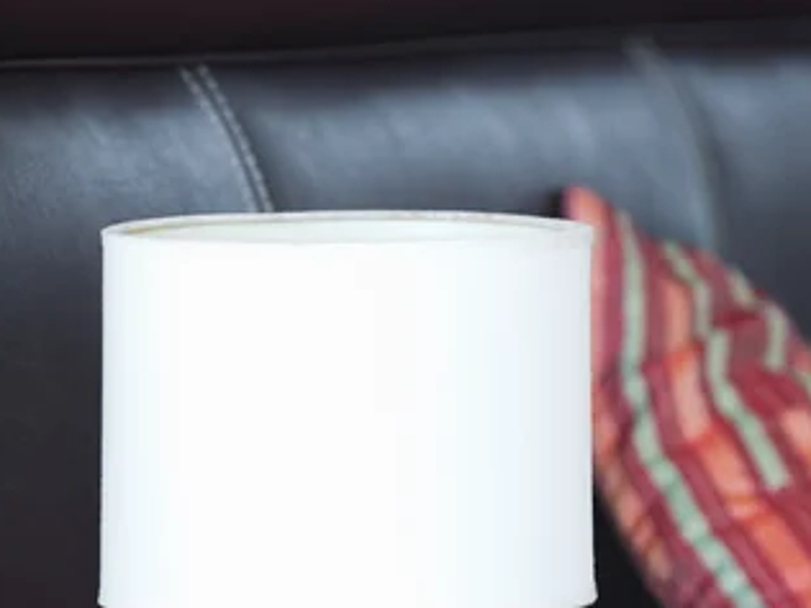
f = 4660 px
The lamp shade top rim at (350, 227) has a depth from the camera of 1.99 meters.
Along the camera's viewing axis, the table lamp is 1.82 meters out.
The vector from the lamp shade top rim at (350, 227) to the table lamp at (340, 529) has a length of 0.22 meters.
